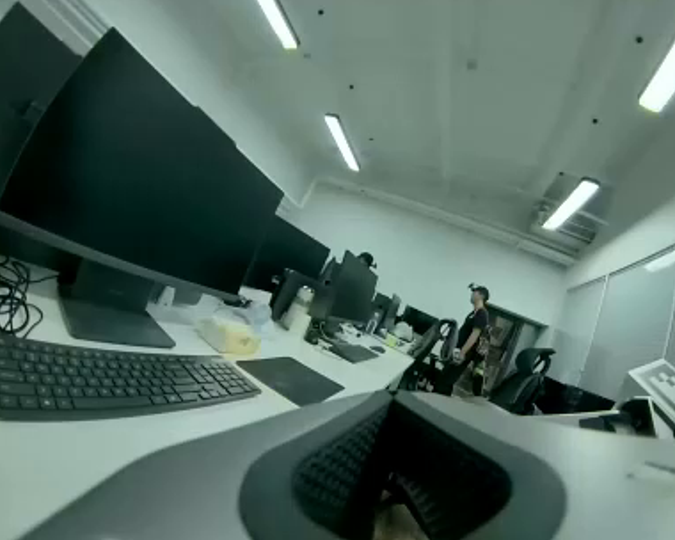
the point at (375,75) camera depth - 9.2 feet
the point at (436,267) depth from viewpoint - 14.0 feet
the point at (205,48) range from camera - 8.4 feet
